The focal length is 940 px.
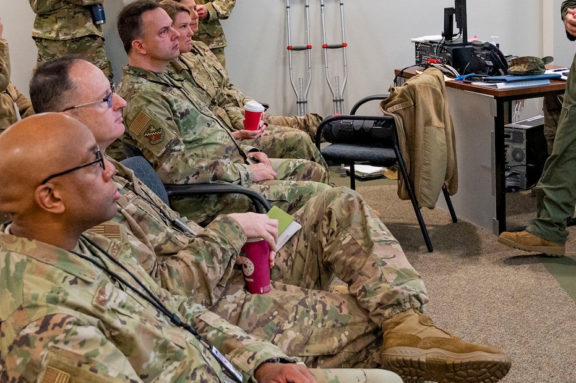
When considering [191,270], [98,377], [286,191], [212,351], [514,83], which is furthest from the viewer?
[514,83]

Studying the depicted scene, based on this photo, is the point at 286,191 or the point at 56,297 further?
the point at 286,191

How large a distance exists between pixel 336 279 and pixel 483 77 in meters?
1.21

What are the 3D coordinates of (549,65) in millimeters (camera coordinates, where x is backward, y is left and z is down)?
(-4933, -1389, -673)

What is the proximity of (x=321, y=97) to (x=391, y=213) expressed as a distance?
218cm

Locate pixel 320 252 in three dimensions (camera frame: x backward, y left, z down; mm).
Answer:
(-2830, -98, 182)

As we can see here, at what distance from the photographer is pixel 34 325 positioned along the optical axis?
1572 millimetres

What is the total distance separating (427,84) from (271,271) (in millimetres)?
1806

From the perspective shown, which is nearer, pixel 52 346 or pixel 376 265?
pixel 52 346

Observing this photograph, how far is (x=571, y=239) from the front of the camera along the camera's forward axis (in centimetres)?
432

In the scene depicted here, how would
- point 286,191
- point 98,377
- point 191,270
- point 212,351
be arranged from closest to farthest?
1. point 98,377
2. point 212,351
3. point 191,270
4. point 286,191

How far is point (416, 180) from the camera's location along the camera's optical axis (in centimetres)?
431

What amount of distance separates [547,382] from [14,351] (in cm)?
195

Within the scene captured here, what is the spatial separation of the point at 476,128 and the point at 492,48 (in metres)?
0.48

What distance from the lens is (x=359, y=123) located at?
4.57m

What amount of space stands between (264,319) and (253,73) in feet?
15.1

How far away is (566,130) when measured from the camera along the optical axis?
13.3 ft

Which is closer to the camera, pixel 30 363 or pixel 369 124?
pixel 30 363

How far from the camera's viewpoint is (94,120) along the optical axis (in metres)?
2.54

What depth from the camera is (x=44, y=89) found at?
2.57 metres

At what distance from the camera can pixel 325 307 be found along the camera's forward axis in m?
2.48

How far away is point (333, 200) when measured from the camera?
9.28 feet

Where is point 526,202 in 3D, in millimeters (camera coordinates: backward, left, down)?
(-4906, -1257, 61)
